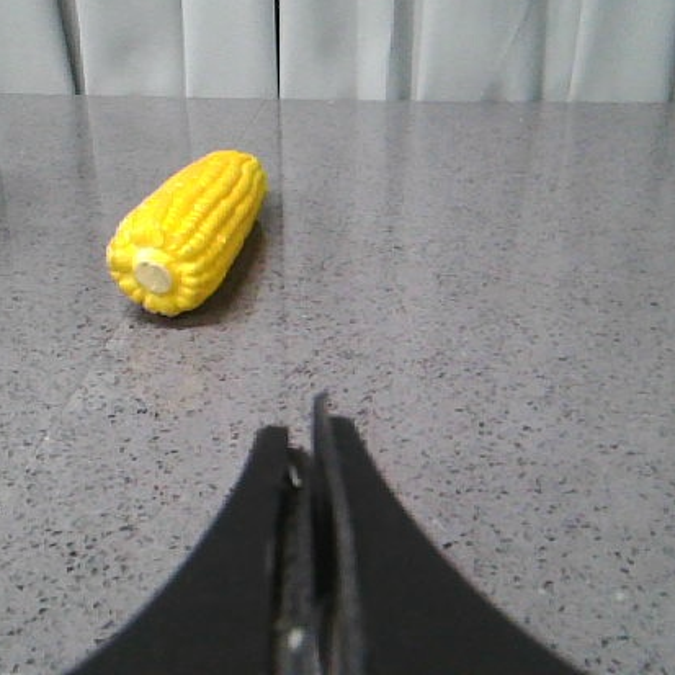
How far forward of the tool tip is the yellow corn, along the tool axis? Close to 21.9 centimetres.
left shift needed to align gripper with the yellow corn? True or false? True.
